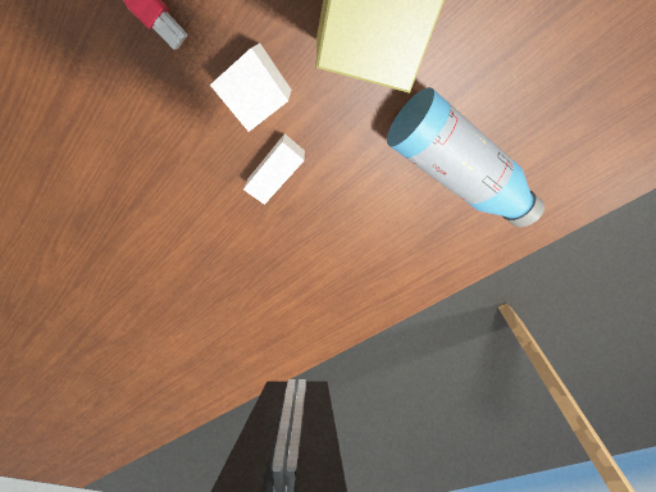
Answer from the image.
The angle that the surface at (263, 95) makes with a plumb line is 90°.
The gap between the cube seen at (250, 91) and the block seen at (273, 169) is 0.021 meters.
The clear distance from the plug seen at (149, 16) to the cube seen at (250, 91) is 0.028 meters.
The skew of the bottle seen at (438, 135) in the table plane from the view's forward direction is 54°.
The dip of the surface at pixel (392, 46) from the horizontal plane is 0°.
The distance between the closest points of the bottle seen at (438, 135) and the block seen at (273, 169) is 0.064 meters.
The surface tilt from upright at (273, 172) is 90°.
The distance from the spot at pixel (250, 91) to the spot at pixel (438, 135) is 0.123 meters.
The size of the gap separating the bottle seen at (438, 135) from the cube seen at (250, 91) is 0.077 meters.
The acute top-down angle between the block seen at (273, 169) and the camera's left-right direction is 47°.
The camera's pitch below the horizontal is 51°.
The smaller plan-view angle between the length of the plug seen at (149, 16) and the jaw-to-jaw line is 51°.
